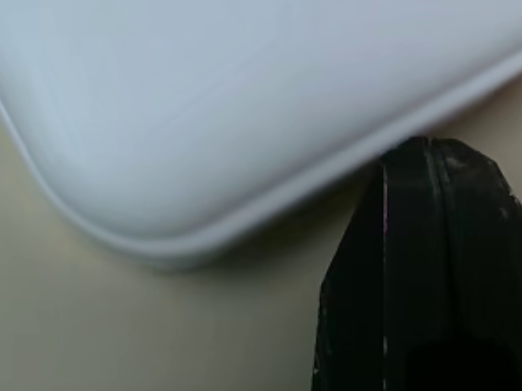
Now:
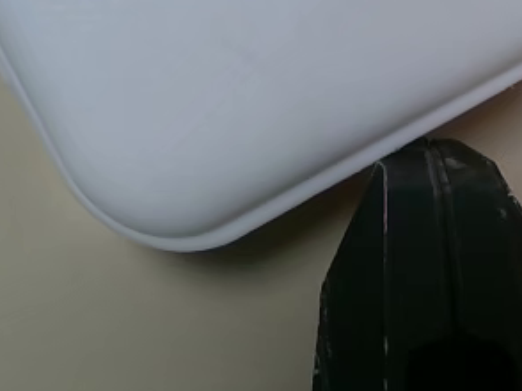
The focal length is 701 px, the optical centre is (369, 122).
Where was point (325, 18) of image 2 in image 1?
out of view
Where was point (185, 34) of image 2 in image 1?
out of view
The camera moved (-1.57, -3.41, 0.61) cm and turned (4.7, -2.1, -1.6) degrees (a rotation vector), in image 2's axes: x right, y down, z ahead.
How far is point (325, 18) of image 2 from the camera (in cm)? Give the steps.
In image 1: out of view, so can't triangulate
Depth by eye ≈ 10.4 cm
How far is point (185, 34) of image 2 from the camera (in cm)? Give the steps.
In image 1: out of view, so can't triangulate
Depth by eye ≈ 9.9 cm
